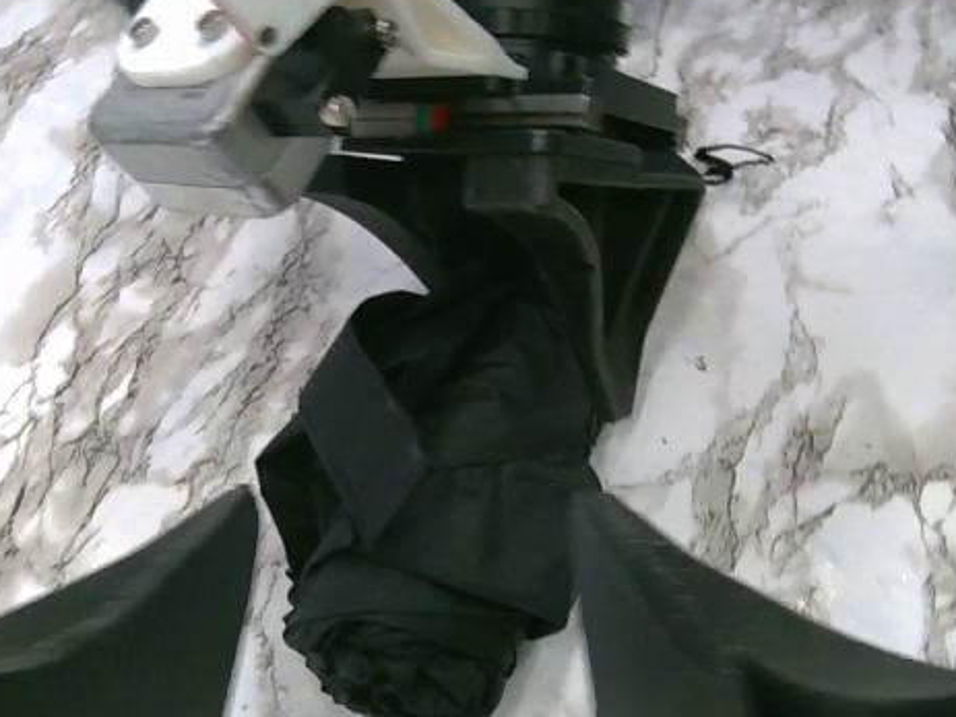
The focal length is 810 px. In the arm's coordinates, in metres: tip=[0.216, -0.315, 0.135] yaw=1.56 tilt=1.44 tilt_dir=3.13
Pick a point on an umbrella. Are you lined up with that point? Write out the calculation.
Umbrella: pixel (432, 530)
Where the gripper would land if it went straight down: (440, 621)
Offset right in the picture ≈ -0.001 m
Offset up in the picture ≈ 0.022 m
Picture right, in the arm's axes = (cos(yaw), sin(yaw)) = (cos(1.56), sin(1.56)) = (0.011, 1.000)
Picture up, in the arm's axes = (-sin(yaw), cos(yaw)) = (-1.000, 0.011)
Move = offset right × picture right + offset up × picture up = -0.001 × (0.011, 1.000) + 0.022 × (-1.000, 0.011) = (-0.022, -0.001) m
Goal = tip + move = (0.216, -0.315) + (-0.022, -0.001) = (0.194, -0.316) m
Length of the move = √((-0.022)² + (-0.001)²) = 0.022 m
Lined up (within 0.02 m)? 0.022 ≥ 0.02, so no
